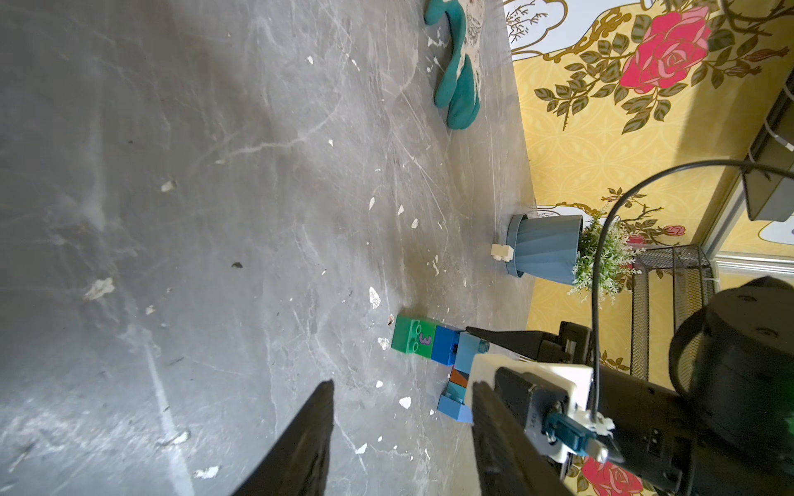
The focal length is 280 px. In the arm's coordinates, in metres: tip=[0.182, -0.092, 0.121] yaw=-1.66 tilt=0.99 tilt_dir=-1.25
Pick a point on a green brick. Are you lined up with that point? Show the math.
Green brick: at (414, 339)
Going straight down, the gripper lands at: (240, 318)
Gap right in the image ≈ 0.153 m
Gap up in the image ≈ -0.067 m
Image right, in the arm's axes = (cos(yaw), sin(yaw)) = (cos(-1.66), sin(-1.66)) = (-0.089, -0.996)
Image up, in the arm's axes = (-sin(yaw), cos(yaw)) = (0.996, -0.089)
Move = gap right × image right + gap up × image up = 0.153 × (-0.089, -0.996) + (-0.067) × (0.996, -0.089) = (-0.080, -0.146) m
Target = tip + move = (0.182, -0.092) + (-0.080, -0.146) = (0.102, -0.238) m
Length of the move = √((-0.080)² + (-0.146)²) = 0.166 m
Lined up (within 0.02 m)? 0.166 ≥ 0.02, so no
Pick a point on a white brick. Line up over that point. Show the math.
White brick: at (502, 253)
Going straight down, the gripper lands at: (240, 318)
Gap right in the image ≈ 0.435 m
Gap up in the image ≈ -0.023 m, ignoring height (the point only appears above the landing spot because of the viewpoint)
Image right, in the arm's axes = (cos(yaw), sin(yaw)) = (cos(-1.66), sin(-1.66)) = (-0.089, -0.996)
Image up, in the arm's axes = (-sin(yaw), cos(yaw)) = (0.996, -0.089)
Move = gap right × image right + gap up × image up = 0.435 × (-0.089, -0.996) + (-0.023) × (0.996, -0.089) = (-0.062, -0.431) m
Target = tip + move = (0.182, -0.092) + (-0.062, -0.431) = (0.120, -0.523) m
Length of the move = √((-0.062)² + (-0.431)²) = 0.435 m
Lined up already (within 0.02 m)? 0.435 ≥ 0.02, so no
